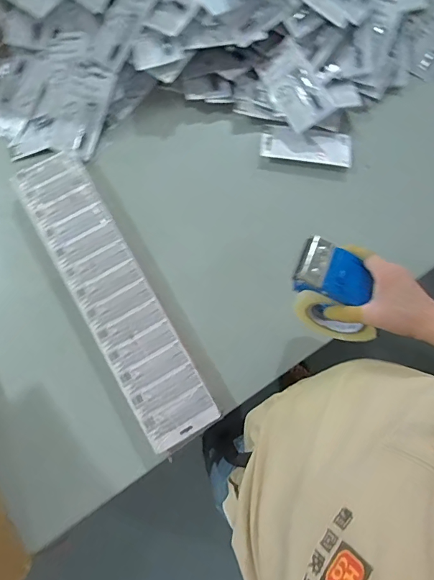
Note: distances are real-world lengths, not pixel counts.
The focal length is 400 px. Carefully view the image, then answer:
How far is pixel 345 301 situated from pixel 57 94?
614mm

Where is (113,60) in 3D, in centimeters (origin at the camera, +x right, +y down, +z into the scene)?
(-18.2, -40.2, 70.4)

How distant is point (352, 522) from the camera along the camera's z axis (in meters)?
0.240

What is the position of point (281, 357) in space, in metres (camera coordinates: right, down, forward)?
(0.109, 0.114, 0.679)

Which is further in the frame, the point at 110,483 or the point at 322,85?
the point at 322,85

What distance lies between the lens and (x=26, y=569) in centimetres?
56.9

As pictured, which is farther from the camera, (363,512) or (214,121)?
(214,121)

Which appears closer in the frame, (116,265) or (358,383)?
(358,383)

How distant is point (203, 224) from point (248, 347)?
240 mm

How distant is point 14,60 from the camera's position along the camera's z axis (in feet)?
2.424

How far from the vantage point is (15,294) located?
0.688 metres

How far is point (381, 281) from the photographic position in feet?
1.595

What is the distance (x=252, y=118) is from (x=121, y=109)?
0.241m

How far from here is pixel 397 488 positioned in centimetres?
23.8

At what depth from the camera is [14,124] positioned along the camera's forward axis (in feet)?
2.374

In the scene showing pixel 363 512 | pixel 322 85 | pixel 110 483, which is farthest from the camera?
pixel 322 85

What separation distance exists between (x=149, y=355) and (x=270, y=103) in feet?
1.610

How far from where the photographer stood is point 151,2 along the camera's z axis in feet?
2.188

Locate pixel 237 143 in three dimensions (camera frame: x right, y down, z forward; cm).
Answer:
(3.8, -26.8, 73.6)

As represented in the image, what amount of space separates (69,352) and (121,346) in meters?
0.107

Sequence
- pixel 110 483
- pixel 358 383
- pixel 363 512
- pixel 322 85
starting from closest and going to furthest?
pixel 363 512 → pixel 358 383 → pixel 110 483 → pixel 322 85

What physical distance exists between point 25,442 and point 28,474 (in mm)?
47

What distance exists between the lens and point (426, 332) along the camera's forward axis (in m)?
0.463
